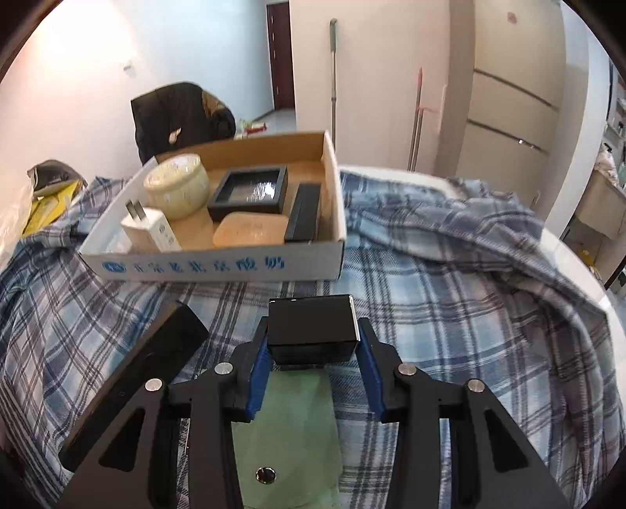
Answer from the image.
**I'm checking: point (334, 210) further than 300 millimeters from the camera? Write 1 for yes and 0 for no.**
0

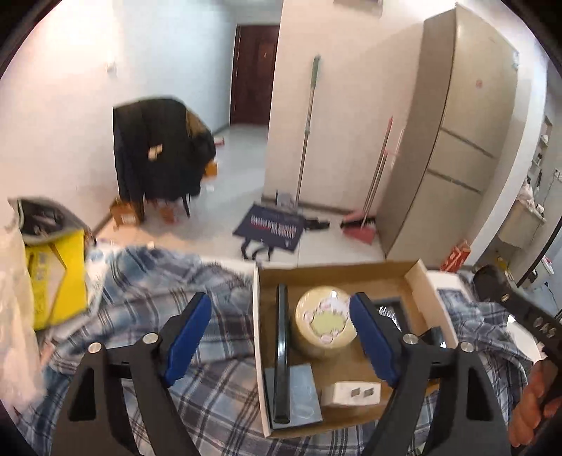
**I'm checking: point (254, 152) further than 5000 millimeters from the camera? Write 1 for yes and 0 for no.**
0

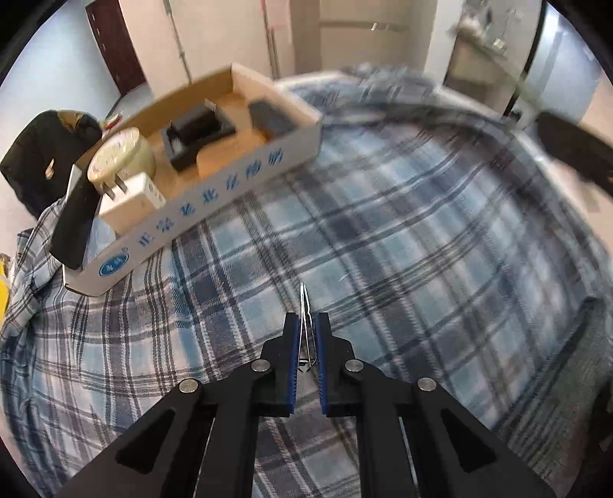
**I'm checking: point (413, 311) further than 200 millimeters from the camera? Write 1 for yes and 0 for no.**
0

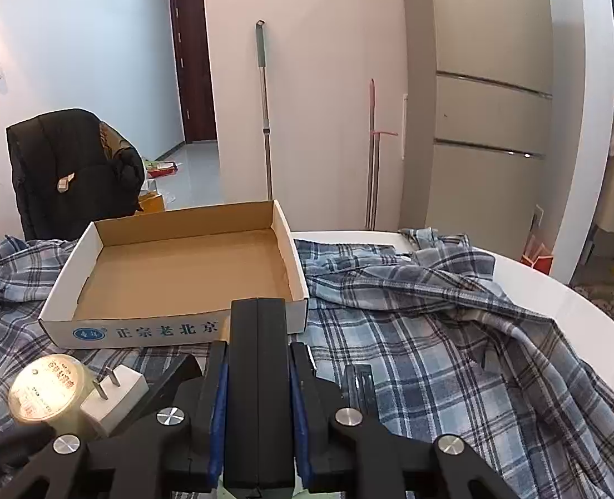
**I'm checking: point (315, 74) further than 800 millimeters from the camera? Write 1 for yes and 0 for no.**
1

